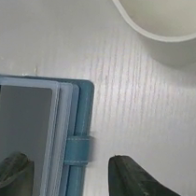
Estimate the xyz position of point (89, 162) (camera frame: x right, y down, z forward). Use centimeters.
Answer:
(-0.7, 4.8, 27.5)

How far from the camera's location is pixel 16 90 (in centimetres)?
28.2

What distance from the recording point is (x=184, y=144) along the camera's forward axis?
26.0 cm

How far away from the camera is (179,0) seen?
0.898 ft

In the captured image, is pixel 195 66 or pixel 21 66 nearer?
pixel 195 66

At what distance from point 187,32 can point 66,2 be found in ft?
0.320

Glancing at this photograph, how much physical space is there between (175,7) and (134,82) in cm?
6.2

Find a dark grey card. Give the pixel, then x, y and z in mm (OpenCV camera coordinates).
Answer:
(22, 123), at (-58, 20, 277)

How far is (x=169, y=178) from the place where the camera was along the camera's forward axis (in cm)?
25.9

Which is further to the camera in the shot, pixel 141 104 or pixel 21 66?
pixel 21 66

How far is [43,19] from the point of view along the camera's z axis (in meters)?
0.300

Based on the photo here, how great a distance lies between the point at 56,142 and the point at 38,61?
71mm

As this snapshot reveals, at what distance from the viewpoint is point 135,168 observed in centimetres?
12.2

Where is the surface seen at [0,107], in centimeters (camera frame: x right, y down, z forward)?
(-7.7, 0.8, 28.5)

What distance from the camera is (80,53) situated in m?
0.288

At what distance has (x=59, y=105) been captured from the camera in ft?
0.885

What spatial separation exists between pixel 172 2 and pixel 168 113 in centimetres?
8.1
